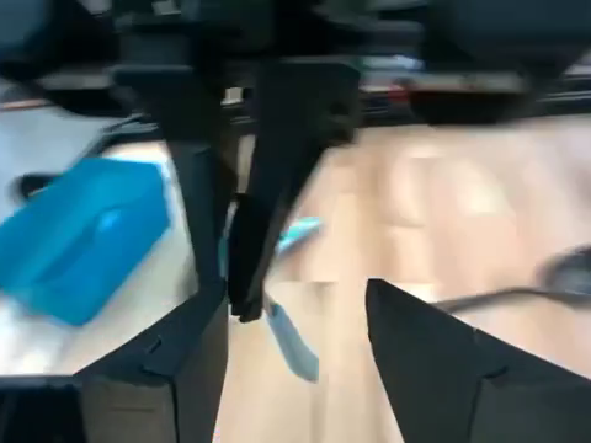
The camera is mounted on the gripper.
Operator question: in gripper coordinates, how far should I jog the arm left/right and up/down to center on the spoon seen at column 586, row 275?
The sideways and vertical offset from the gripper's axis to the spoon seen at column 586, row 275 is 9.0 inches to the right and 3.1 inches down.
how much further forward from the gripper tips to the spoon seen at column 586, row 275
6.5 inches ahead.
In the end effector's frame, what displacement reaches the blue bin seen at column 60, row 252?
Shift 9.5 inches to the left, 5.0 inches down and 12.4 inches forward.
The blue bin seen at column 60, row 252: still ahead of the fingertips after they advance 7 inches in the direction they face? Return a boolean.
true
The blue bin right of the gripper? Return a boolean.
false
